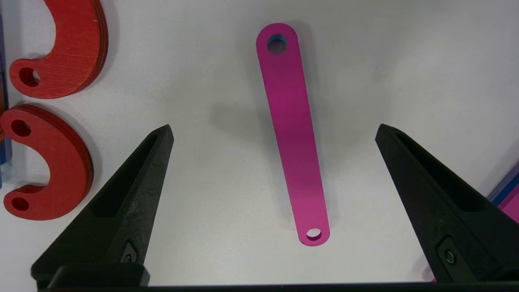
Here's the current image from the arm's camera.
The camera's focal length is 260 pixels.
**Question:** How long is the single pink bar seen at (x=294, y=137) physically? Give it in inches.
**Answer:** around 5.1 in

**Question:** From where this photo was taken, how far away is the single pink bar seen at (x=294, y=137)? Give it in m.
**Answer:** 0.141 m, roughly.

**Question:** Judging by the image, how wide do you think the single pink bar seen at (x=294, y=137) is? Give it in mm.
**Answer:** Maybe 20 mm.

